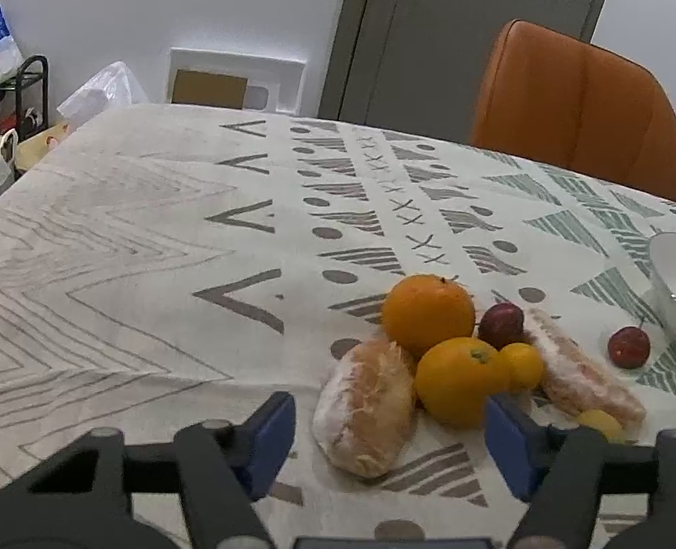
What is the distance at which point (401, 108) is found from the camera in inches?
66.06

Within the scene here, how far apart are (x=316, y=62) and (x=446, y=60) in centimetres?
43.7

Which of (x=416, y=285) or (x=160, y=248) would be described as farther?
(x=160, y=248)

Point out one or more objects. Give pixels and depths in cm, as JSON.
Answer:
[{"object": "orange", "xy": [456, 381], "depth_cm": 19.2}]

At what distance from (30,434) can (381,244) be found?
0.22 metres

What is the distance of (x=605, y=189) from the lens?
0.52m

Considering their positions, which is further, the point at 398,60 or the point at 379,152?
the point at 398,60

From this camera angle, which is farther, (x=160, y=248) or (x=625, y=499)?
(x=160, y=248)

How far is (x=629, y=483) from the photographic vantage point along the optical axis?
8.2 centimetres

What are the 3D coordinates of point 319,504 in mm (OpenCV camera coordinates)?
(-8, 78, 161)

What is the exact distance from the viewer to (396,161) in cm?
43.6

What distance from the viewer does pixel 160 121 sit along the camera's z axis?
42.6 centimetres

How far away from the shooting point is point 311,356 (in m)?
0.22

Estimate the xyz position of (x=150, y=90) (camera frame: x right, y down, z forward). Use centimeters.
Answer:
(-65.2, -62.1, 156.9)

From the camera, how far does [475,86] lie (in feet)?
5.38

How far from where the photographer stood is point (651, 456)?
0.267 ft

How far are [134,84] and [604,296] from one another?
4.999ft

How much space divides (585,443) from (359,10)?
1652mm
